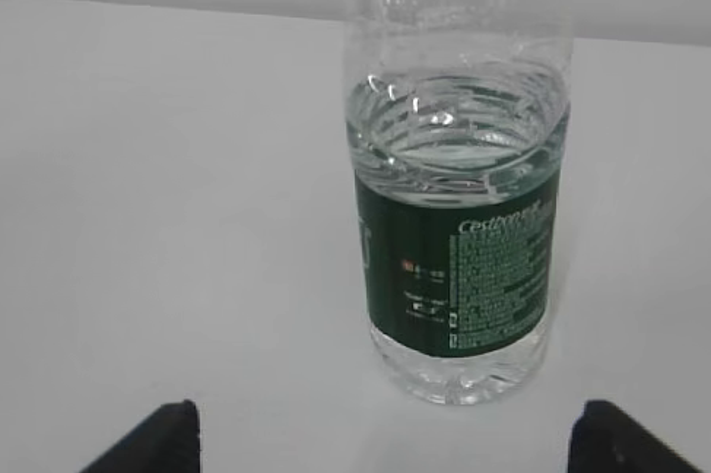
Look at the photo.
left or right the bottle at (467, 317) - Right
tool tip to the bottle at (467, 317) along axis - 9 cm
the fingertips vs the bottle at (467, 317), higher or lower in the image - Lower
